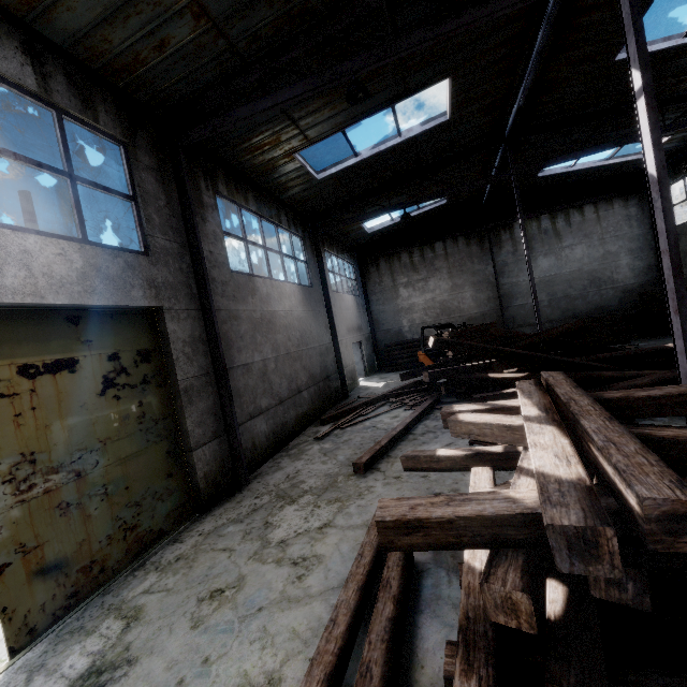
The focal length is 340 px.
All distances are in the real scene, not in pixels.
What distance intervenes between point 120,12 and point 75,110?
1542 millimetres

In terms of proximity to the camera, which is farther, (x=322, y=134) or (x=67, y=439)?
(x=322, y=134)

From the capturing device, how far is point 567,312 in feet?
63.8

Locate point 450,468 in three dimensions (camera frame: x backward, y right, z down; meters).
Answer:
(-4.50, 1.40, 1.64)

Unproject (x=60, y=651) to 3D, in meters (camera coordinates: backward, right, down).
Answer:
(-3.72, -3.07, 3.33)

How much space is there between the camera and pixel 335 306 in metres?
16.2

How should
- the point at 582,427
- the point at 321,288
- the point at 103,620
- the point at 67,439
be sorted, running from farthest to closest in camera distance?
the point at 321,288 → the point at 67,439 → the point at 103,620 → the point at 582,427

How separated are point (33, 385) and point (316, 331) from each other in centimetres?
946

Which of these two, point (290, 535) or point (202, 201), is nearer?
point (290, 535)

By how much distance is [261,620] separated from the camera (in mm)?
3611

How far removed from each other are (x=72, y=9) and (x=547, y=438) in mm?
7838

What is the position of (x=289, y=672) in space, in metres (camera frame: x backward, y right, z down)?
(-2.99, -0.47, 2.86)

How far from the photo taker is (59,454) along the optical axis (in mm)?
4473

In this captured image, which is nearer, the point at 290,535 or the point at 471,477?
the point at 471,477

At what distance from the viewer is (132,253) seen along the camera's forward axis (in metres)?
5.83

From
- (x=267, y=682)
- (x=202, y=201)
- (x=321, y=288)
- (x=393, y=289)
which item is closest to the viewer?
(x=267, y=682)

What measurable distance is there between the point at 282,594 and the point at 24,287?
190 inches

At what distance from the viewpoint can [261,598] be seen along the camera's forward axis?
394 centimetres

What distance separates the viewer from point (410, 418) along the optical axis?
923 centimetres

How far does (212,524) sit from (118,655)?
239cm

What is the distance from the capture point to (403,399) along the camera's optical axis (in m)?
12.5

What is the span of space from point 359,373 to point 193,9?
16.8 m

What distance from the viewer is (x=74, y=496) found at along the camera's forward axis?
14.9 ft
